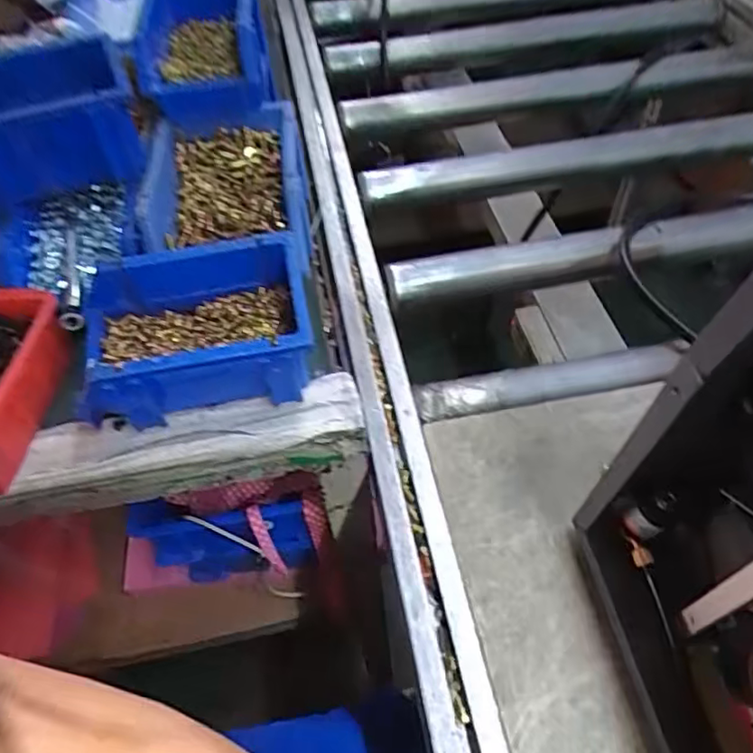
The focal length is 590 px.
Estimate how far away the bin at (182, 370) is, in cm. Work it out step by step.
Endpoints: (86, 351), (309, 314)
True size ≈ 15.9 cm
Size in pixels = sqrt((309 - 86)^2 + (351 - 314)^2) = 226 px
Depth = focal length * true size / size in pixels = 590 * 15.9 / 226 = 41.5 cm
